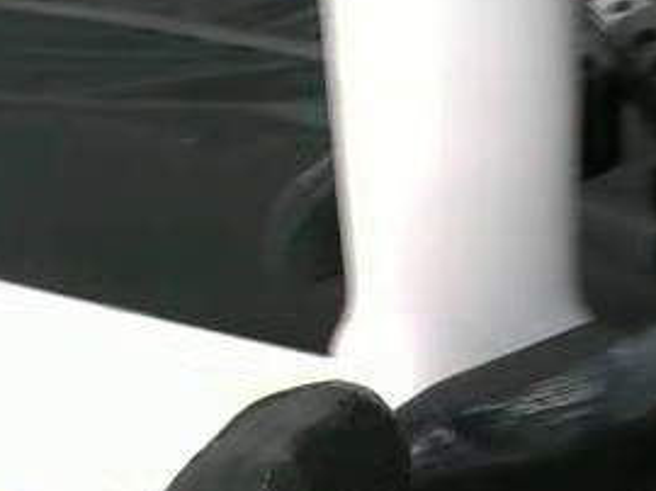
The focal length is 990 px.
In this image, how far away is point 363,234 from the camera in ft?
0.514

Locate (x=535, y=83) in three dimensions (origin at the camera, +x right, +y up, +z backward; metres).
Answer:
(0.030, 0.023, -0.141)

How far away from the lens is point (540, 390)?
0.112 metres

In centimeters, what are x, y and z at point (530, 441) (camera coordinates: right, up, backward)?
(2.3, -2.2, -10.9)

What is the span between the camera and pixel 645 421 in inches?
4.18

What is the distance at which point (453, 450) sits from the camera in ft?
0.363

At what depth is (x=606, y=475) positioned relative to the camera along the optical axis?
0.355ft

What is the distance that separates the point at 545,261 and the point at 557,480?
0.048 metres

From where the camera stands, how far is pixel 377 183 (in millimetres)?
150

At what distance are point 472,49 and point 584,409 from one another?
55 millimetres

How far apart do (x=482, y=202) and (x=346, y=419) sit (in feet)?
0.207

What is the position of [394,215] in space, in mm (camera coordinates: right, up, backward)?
(10, 5, -149)

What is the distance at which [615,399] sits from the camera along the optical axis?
0.355 feet

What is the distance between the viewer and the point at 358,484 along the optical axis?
3.46 inches

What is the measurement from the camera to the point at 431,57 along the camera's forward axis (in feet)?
0.456
